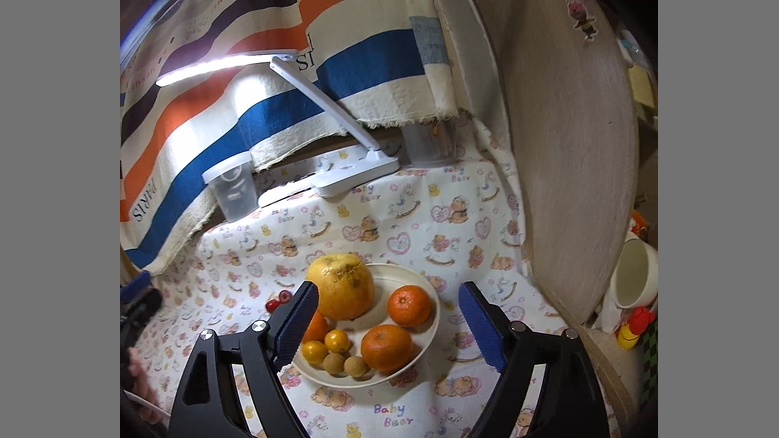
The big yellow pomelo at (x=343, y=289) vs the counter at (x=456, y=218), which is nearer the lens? big yellow pomelo
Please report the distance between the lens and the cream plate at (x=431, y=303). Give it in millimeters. 224
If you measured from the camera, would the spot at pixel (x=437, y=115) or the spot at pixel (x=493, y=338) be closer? spot at pixel (x=493, y=338)
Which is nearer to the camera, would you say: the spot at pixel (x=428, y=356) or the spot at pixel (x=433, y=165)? spot at pixel (x=428, y=356)
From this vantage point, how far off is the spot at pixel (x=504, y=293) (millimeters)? 255
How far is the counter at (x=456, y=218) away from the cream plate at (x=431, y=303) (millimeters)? 125
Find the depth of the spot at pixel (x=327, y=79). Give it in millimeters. 220
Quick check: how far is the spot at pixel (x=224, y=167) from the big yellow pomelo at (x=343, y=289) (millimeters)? 275
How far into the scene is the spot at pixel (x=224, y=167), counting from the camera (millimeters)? 246
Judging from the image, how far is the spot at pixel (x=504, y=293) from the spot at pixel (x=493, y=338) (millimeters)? 234
